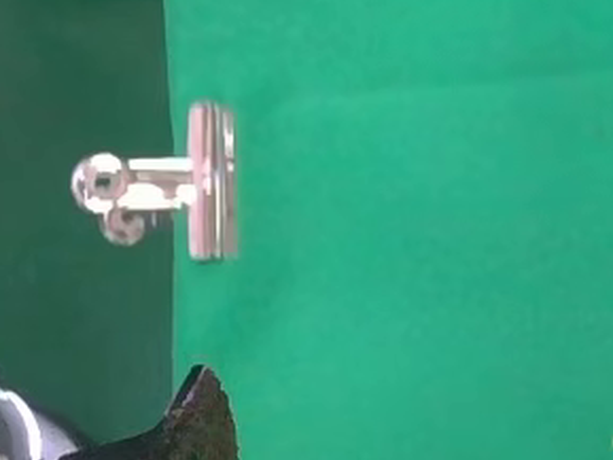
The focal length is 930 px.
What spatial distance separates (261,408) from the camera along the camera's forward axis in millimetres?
367

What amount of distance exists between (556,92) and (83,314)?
22.6 cm

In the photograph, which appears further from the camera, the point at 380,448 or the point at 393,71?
the point at 393,71

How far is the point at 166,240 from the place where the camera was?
0.410m

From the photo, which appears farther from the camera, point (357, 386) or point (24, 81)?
point (24, 81)

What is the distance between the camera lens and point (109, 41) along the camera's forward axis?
1.530ft

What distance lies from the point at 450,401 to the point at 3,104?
0.249 m

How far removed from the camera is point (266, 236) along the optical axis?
40.2 centimetres

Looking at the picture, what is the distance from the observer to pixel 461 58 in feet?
1.409

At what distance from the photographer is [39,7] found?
1.581 feet

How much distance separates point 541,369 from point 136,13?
0.849 feet

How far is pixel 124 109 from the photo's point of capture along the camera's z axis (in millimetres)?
447

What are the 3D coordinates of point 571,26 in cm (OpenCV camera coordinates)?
(12.4, -9.5, 43.0)

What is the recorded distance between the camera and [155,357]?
38.8 cm

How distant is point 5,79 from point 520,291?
0.258 metres

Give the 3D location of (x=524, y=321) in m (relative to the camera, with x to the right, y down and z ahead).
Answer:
(0.089, 0.037, 0.367)

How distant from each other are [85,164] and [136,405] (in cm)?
10.5

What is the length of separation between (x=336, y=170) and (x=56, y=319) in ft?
0.433

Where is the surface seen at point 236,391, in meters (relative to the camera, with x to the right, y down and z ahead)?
(-0.027, 0.064, 0.372)

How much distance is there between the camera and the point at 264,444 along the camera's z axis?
1.182 ft

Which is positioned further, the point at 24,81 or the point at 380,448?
the point at 24,81
